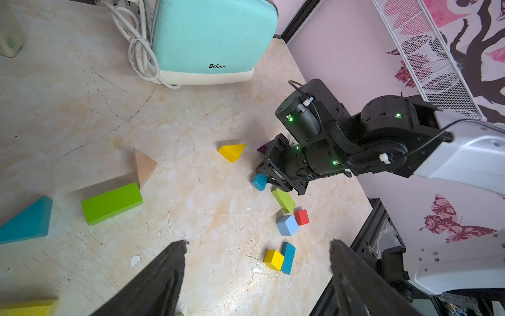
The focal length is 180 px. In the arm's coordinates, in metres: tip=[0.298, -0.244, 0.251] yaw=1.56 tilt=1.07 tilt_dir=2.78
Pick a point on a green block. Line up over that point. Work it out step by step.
Green block: at (120, 200)
Going straight down, the gripper lands at: (174, 253)
Offset right in the picture ≈ -0.086 m
Offset up in the picture ≈ 0.058 m
Picture right, in the arm's axes = (cos(yaw), sin(yaw)) = (cos(1.56), sin(1.56)) = (0.011, 1.000)
Picture up, in the arm's axes = (-sin(yaw), cos(yaw)) = (-1.000, 0.011)
Move = offset right × picture right + offset up × picture up = -0.086 × (0.011, 1.000) + 0.058 × (-1.000, 0.011) = (-0.059, -0.085) m
New position = tip + move = (0.298, -0.244) + (-0.059, -0.085) = (0.239, -0.329) m
Length of the move = √((-0.059)² + (-0.085)²) = 0.103 m
Lined up to begin with (within 0.02 m)? 0.103 ≥ 0.02, so no
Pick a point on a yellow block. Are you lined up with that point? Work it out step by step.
Yellow block: at (232, 150)
Going straight down, the gripper lands at: (174, 253)
Offset right in the picture ≈ 0.074 m
Offset up in the picture ≈ 0.175 m
Picture right, in the arm's axes = (cos(yaw), sin(yaw)) = (cos(1.56), sin(1.56)) = (0.011, 1.000)
Picture up, in the arm's axes = (-sin(yaw), cos(yaw)) = (-1.000, 0.011)
Move = offset right × picture right + offset up × picture up = 0.074 × (0.011, 1.000) + 0.175 × (-1.000, 0.011) = (-0.174, 0.076) m
New position = tip + move = (0.298, -0.244) + (-0.174, 0.076) = (0.124, -0.168) m
Length of the move = √((-0.174)² + 0.076²) = 0.190 m
Lined up (within 0.02 m)? 0.190 ≥ 0.02, so no
